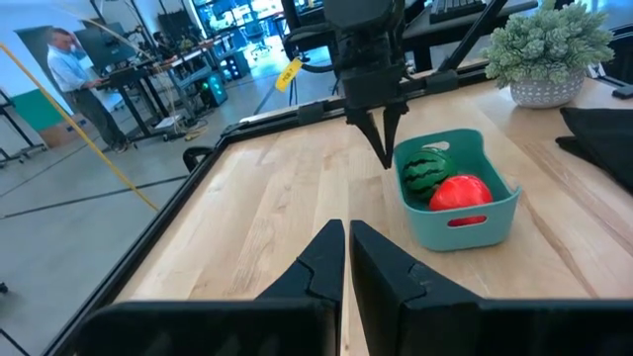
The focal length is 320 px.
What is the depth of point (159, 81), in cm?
434.8
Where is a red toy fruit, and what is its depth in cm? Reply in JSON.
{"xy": [462, 192], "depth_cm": 30.2}
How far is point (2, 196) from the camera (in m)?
4.111
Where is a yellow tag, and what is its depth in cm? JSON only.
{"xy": [287, 75], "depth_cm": 39.7}
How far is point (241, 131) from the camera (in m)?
0.779
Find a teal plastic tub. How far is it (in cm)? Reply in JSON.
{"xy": [438, 236], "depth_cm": 29.8}
